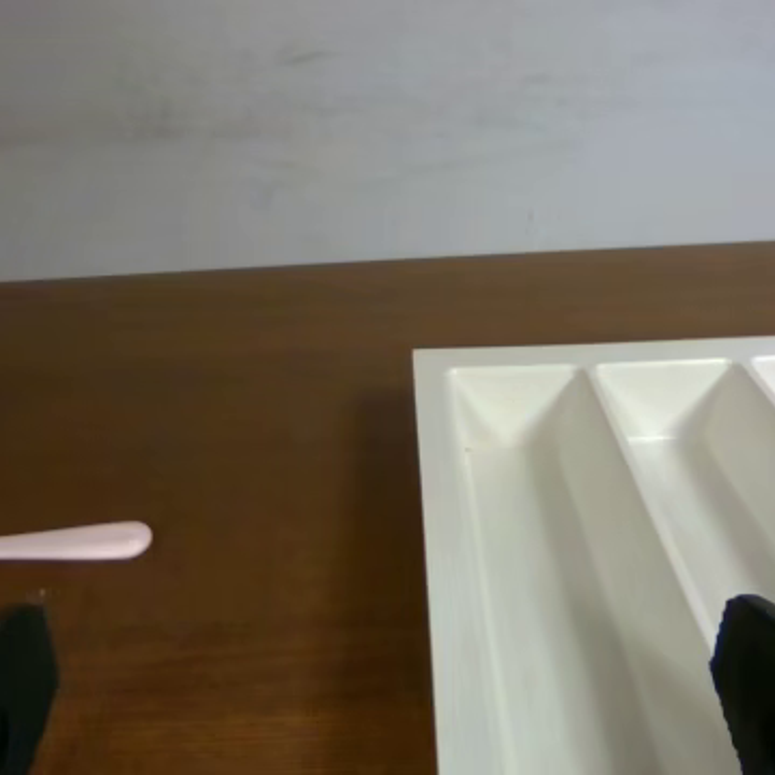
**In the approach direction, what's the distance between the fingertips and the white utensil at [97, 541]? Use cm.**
around 20.2 cm

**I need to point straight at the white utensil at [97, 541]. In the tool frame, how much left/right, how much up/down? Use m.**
left: 0.143 m, down: 0.144 m

